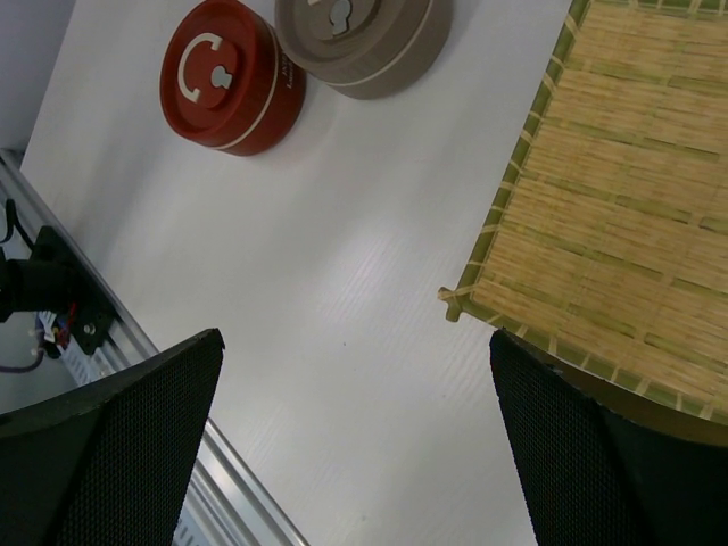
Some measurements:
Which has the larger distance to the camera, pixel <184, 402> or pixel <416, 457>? I think pixel <416, 457>.
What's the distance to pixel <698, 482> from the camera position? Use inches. The depth is 2.3 inches.
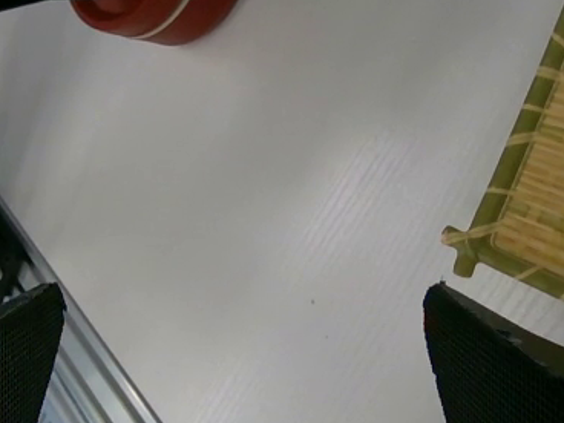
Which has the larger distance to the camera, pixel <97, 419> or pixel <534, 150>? I think pixel <97, 419>.
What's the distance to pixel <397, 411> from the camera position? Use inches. The depth is 12.3 inches.
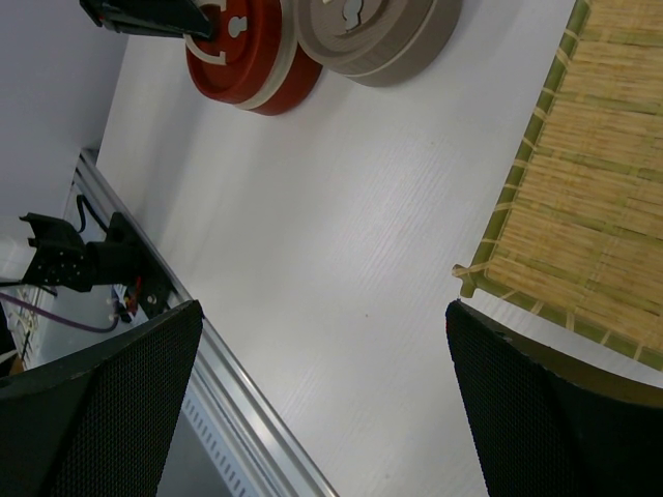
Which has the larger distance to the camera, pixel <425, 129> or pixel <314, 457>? I think pixel <314, 457>.
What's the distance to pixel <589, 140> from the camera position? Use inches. The depth is 9.4 inches.
